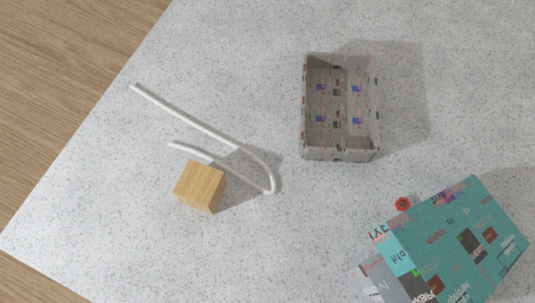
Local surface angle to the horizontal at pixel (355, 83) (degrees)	0°
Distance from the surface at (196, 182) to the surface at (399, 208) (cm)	26 centimetres
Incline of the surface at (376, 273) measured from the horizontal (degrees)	0°
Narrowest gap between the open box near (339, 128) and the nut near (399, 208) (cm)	6 centimetres
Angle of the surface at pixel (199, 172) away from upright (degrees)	90°
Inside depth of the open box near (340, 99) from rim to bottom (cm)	3 centimetres
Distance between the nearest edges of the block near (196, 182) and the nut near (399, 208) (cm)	22 centimetres
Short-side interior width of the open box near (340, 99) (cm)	9 centimetres
